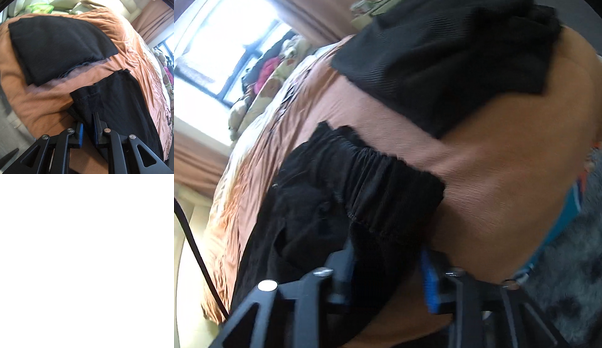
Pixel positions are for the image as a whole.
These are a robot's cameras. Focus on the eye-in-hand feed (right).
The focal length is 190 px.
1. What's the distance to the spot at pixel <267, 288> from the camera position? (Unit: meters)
The spot at pixel <267, 288> sits about 0.057 m away.
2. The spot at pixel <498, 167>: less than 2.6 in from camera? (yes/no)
no
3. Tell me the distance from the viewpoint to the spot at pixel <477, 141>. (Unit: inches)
Estimated at 5.6 in.
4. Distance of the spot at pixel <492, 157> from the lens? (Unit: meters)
0.131 m from the camera.
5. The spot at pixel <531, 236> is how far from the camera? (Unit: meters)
Roughly 0.099 m from the viewpoint.
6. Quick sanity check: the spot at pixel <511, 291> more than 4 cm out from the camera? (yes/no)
yes
